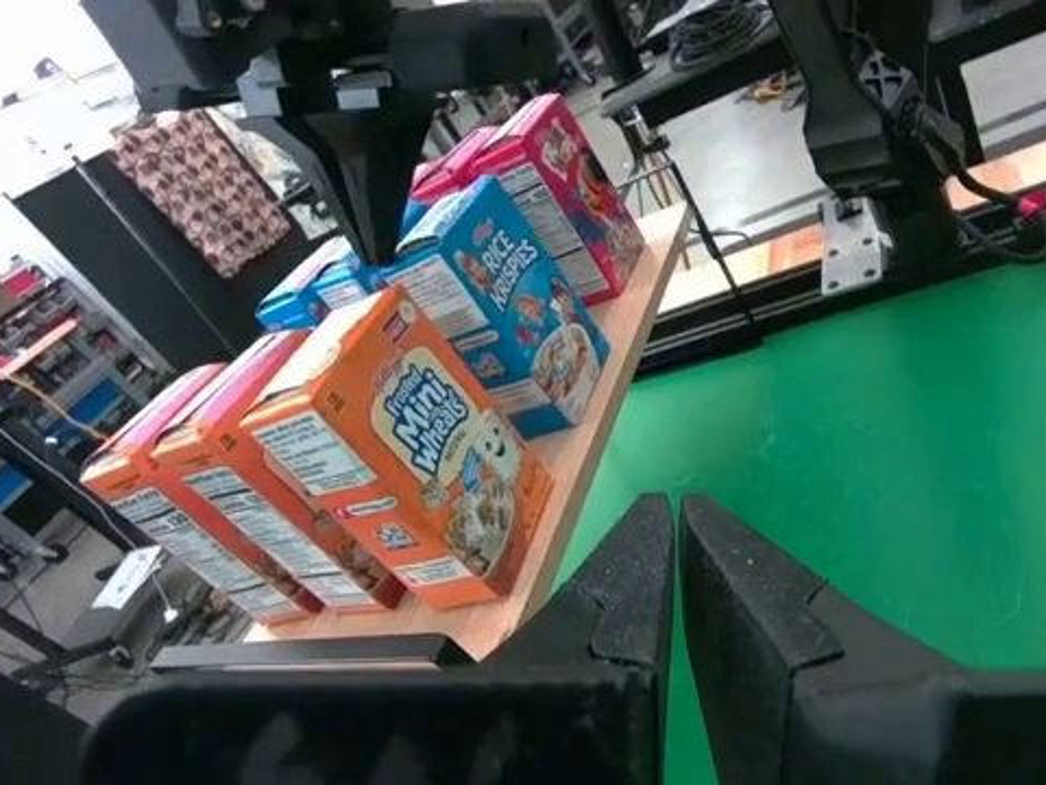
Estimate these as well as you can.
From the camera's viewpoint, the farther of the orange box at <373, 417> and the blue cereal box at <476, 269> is the blue cereal box.
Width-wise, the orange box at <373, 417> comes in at 3.1 in.
